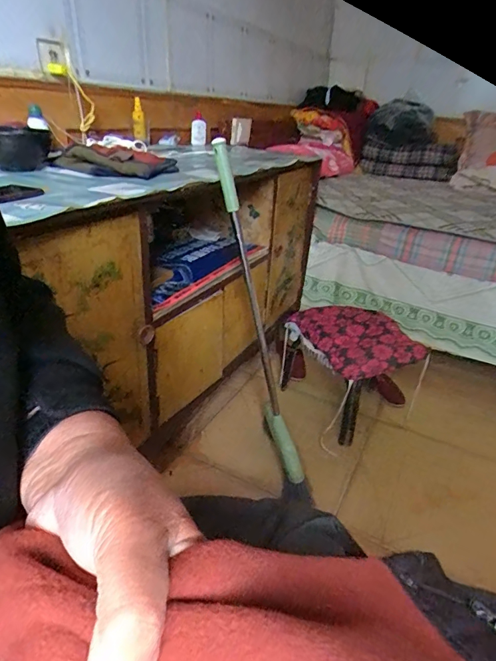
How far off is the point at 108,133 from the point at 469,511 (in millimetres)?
1544

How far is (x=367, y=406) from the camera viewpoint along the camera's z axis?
4.915 feet

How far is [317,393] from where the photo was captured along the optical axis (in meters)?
1.590

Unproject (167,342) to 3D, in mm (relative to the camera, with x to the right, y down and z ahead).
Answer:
(-211, 31, 1071)

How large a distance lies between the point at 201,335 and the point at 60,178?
0.520m

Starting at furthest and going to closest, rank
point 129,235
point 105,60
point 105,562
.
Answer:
point 105,60, point 129,235, point 105,562

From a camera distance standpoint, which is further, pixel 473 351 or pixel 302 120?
pixel 302 120

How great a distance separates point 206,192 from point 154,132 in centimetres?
32.4

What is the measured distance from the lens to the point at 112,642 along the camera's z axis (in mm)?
134

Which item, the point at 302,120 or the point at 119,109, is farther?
the point at 302,120

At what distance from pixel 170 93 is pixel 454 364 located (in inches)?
58.72

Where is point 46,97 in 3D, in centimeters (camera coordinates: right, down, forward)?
(-53.4, -61.8, 108.1)

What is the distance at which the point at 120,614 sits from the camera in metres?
0.137

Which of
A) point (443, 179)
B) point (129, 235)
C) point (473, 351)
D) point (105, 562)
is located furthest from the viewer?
point (443, 179)

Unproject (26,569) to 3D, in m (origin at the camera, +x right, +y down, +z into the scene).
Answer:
(-0.089, 0.096, 0.164)

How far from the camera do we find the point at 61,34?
106.3 cm

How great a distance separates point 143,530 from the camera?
0.530ft

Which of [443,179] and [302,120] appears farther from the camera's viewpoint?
[302,120]

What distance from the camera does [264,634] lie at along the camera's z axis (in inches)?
5.89

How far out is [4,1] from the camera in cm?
99.0

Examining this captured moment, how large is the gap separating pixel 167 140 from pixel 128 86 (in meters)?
0.228

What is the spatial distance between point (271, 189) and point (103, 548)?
1.309 m

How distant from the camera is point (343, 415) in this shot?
1.330 m
